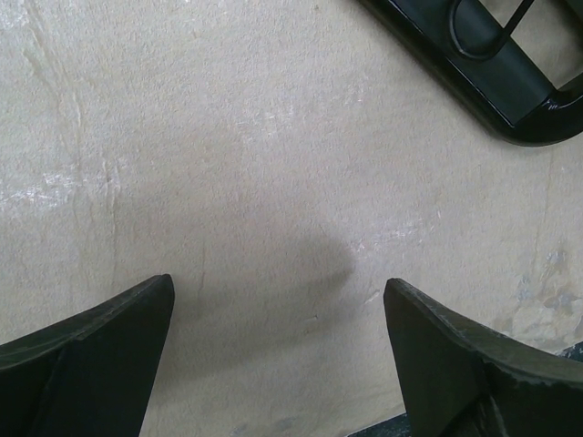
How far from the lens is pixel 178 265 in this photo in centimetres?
15.3

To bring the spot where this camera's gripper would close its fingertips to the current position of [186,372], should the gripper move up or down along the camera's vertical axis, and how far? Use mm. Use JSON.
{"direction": "down", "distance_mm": 38}

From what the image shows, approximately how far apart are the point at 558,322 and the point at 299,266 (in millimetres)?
148

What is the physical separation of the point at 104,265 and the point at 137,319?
43 mm

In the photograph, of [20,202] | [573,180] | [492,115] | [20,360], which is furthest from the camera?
[573,180]

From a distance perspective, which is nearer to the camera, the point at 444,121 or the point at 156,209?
the point at 156,209

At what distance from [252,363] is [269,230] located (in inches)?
2.26

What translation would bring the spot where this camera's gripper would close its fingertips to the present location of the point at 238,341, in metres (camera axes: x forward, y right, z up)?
(0.015, -0.017, -0.026)

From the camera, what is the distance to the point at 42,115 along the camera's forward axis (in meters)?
0.135

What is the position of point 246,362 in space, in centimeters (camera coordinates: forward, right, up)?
(16.6, -1.9, -6.1)

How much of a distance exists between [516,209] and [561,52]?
0.076 metres

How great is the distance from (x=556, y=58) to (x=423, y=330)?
0.157 metres

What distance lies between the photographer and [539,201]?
0.621ft

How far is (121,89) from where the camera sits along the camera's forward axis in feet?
0.459

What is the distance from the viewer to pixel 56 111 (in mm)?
136

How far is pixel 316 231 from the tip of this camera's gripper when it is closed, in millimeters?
30

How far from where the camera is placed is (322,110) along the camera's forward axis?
158 millimetres

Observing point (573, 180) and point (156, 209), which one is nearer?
point (156, 209)

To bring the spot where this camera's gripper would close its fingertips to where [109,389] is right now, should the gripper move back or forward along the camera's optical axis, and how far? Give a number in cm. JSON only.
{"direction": "back", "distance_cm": 5.1}

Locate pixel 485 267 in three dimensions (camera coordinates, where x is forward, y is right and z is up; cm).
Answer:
(18.7, 9.3, -2.3)

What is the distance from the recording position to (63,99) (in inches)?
5.36

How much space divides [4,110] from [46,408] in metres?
0.106

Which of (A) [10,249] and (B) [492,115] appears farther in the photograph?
(B) [492,115]

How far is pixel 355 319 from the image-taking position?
0.175m

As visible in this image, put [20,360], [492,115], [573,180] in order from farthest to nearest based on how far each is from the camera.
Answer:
[573,180], [492,115], [20,360]

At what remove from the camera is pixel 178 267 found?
0.153 metres

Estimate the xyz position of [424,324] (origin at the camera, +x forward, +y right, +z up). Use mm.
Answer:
(102, 35, -28)
